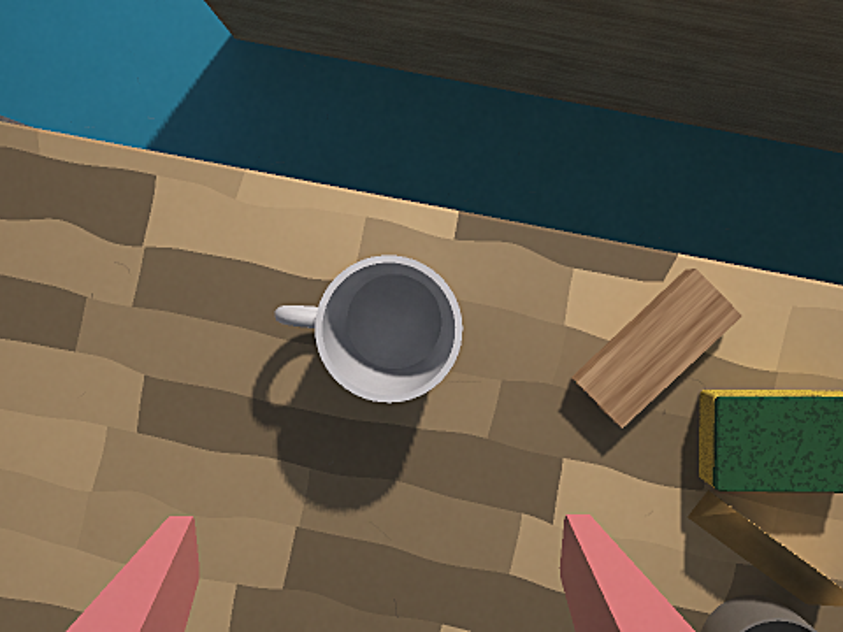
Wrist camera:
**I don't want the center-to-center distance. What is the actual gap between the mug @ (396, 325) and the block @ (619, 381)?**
7.9 cm

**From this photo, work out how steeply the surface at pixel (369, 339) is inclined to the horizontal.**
0 degrees

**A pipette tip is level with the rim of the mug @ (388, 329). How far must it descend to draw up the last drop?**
7.2 cm

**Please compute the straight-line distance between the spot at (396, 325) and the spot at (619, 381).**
13.9 cm

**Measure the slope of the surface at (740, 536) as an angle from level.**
65 degrees

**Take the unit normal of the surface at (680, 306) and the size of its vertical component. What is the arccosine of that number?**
0 degrees

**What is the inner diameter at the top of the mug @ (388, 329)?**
7.2 cm

